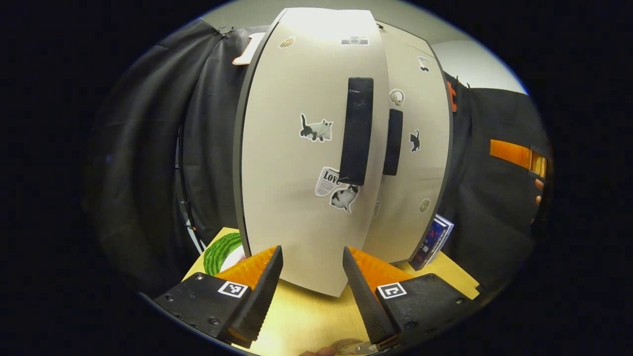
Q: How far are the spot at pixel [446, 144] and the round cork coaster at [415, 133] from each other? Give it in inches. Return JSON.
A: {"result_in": null}
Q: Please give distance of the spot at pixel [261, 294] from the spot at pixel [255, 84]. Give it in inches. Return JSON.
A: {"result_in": 13.0}
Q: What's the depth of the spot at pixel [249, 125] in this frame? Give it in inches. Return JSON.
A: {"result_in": 9.7}
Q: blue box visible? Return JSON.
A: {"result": true}
